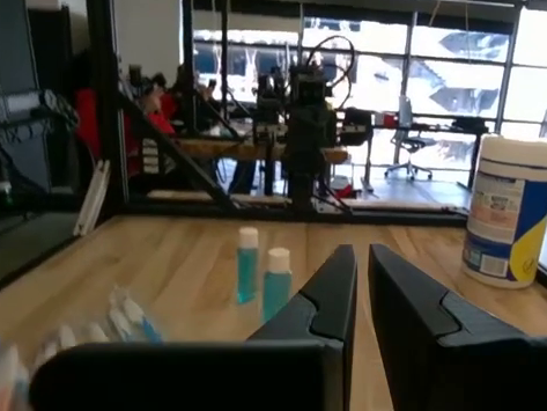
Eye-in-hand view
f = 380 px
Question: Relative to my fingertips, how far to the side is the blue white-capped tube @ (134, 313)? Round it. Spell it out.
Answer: left: twenty-three centimetres

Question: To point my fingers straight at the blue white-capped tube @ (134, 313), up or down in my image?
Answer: down

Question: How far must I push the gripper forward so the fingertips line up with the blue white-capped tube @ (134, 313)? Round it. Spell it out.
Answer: twenty-five centimetres

